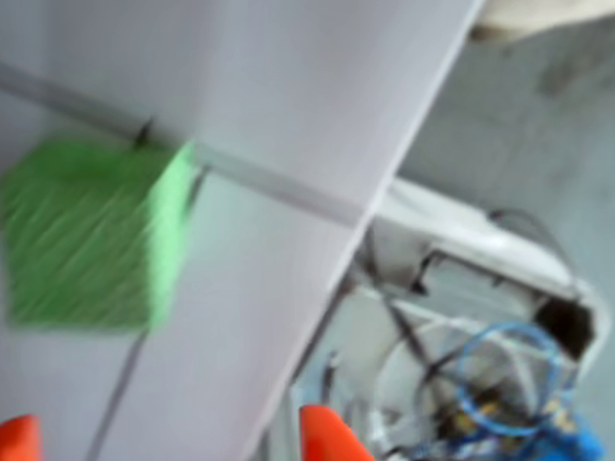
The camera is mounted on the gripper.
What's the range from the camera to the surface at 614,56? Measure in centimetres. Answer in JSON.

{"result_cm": 61.2}

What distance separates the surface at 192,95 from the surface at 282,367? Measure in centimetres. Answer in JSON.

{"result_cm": 7.7}

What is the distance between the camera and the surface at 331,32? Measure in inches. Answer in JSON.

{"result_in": 4.1}

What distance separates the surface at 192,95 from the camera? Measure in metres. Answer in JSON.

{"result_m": 0.108}

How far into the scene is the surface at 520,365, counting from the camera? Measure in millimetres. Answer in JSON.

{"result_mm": 590}

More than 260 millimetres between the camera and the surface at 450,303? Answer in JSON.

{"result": true}

